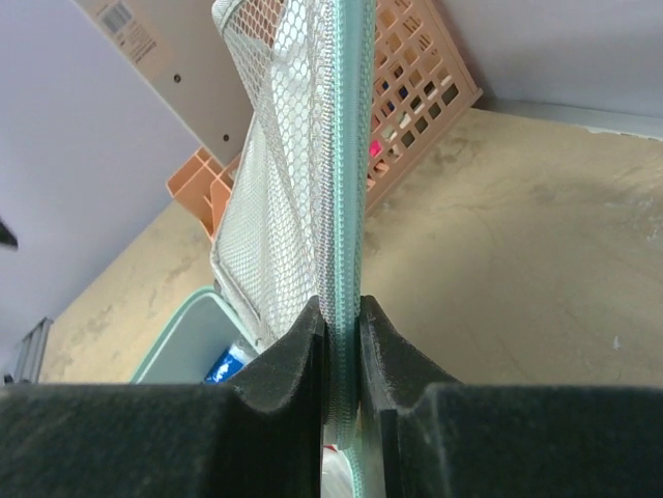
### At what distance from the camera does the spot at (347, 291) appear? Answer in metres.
Approximately 0.110 meters.

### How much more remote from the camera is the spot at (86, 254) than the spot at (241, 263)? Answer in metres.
It's 0.642 meters deeper.

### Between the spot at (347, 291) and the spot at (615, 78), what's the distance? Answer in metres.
I'd say 0.330 meters.

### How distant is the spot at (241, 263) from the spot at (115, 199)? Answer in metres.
I'd say 0.735 meters.

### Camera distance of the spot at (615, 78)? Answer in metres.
Maybe 0.327 meters.

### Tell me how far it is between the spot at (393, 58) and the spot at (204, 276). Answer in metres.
Around 0.367 meters.

